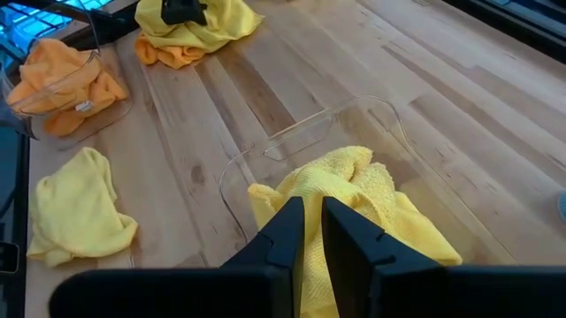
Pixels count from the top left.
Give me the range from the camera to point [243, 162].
388 millimetres.
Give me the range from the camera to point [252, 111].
432 millimetres.
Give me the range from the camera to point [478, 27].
422 millimetres.
